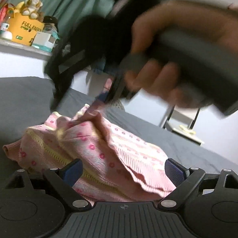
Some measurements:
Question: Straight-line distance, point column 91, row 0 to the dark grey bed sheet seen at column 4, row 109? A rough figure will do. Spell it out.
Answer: One hundred forty-nine centimetres.

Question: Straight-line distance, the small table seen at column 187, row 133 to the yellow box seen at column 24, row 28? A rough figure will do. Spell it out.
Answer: One hundred seventy-two centimetres.

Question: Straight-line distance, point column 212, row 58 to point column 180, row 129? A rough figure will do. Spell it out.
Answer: One hundred fifty-four centimetres.

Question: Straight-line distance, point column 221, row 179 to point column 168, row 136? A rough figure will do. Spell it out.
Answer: Fifty-three centimetres.

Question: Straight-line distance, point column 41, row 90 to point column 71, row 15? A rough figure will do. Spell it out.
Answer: One hundred twenty-five centimetres.

